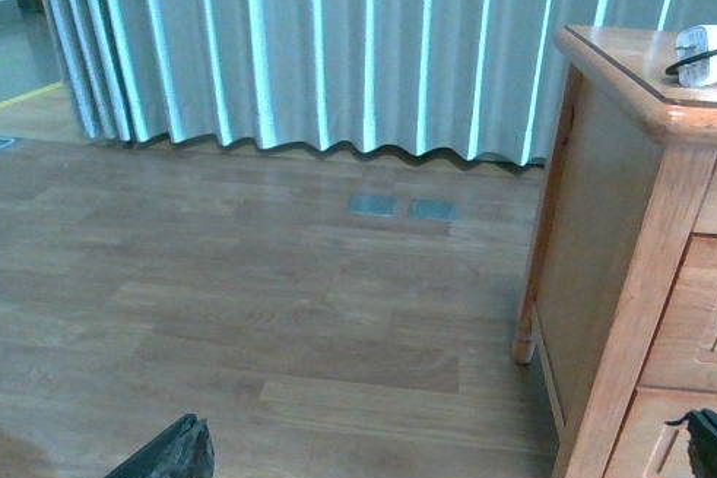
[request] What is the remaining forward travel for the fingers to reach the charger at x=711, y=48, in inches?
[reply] 14.0
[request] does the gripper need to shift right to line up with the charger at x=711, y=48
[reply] yep
